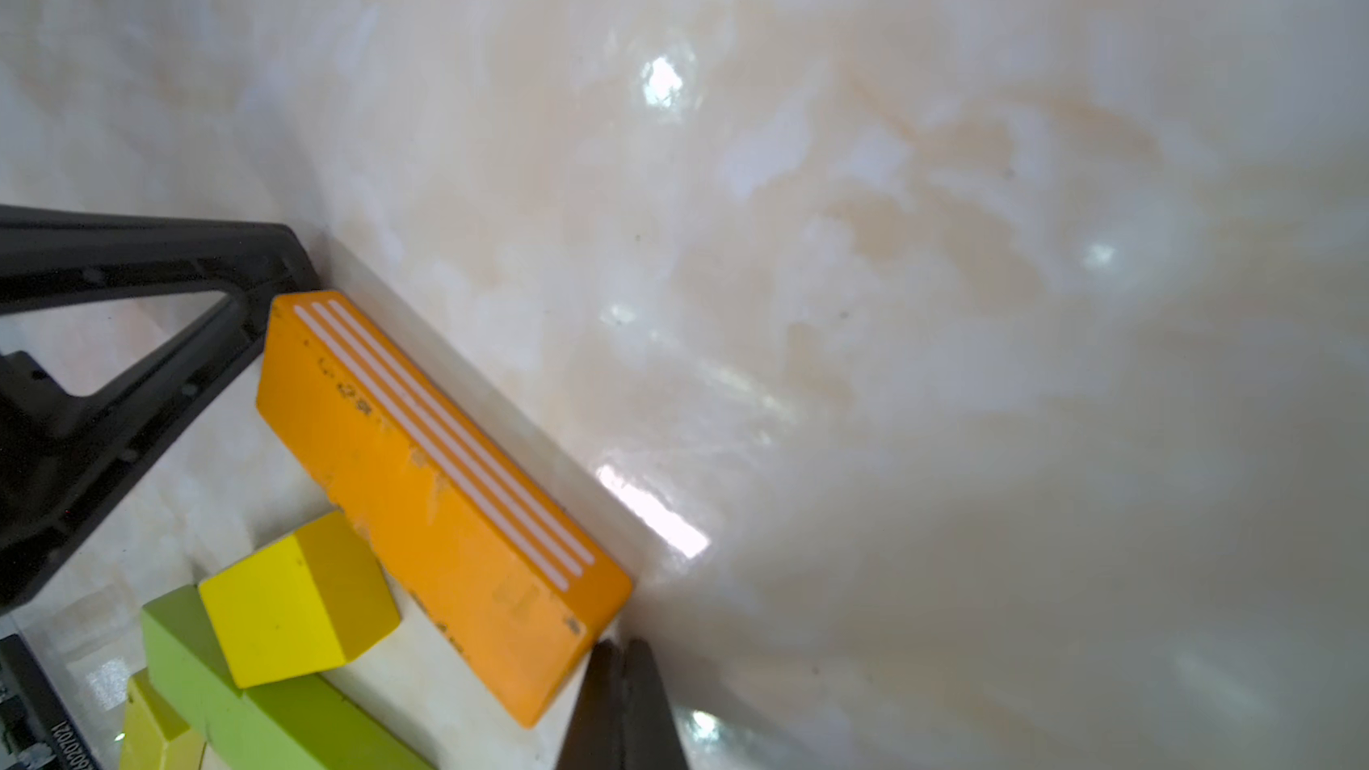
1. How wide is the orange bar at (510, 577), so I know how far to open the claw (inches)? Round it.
1in
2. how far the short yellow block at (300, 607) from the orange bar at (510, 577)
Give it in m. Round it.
0.07m
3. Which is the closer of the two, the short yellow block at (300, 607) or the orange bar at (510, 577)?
The orange bar
